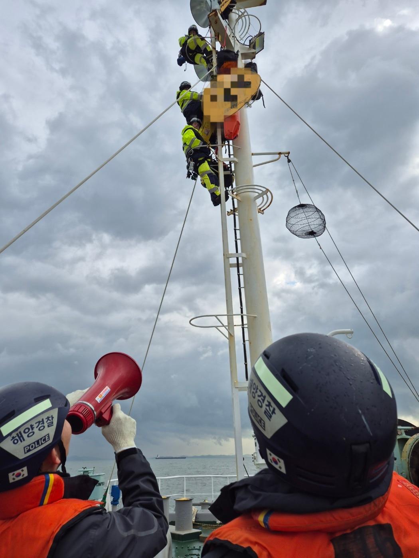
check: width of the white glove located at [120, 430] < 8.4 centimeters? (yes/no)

No.

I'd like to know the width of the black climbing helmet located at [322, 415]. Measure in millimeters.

Roughly 239 millimeters.

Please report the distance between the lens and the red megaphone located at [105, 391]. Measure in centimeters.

Roughly 124.0 centimeters.

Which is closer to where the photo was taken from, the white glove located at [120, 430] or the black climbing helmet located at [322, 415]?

The black climbing helmet.

